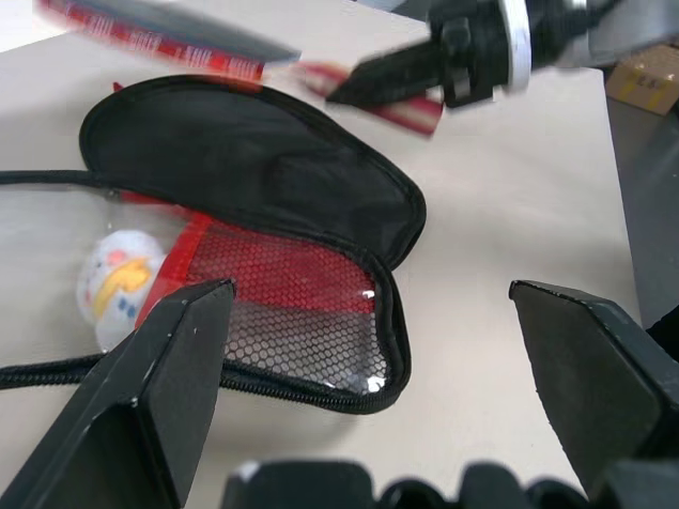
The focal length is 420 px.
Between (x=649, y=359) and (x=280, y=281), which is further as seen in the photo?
(x=280, y=281)

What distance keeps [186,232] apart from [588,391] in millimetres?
197

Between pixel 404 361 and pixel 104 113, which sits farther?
pixel 104 113

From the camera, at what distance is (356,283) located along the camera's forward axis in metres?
0.239

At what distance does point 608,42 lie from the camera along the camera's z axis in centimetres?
22.6

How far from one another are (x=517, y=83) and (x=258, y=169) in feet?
0.594

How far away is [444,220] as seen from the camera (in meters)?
0.322

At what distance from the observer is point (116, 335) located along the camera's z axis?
0.186m

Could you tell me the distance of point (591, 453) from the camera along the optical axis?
7.2 centimetres

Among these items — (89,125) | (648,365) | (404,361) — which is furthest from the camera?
(89,125)

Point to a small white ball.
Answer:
(121, 281)

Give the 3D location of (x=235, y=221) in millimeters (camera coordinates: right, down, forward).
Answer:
(-61, -19, 251)

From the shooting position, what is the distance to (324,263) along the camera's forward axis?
24.3 cm

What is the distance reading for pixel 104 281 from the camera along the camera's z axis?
191 mm

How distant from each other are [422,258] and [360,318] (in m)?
0.089

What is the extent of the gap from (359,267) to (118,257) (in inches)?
5.03

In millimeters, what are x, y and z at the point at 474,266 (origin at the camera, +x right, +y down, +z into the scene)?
(93, 9, 291)

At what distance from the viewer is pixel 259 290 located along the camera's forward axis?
8.31 inches
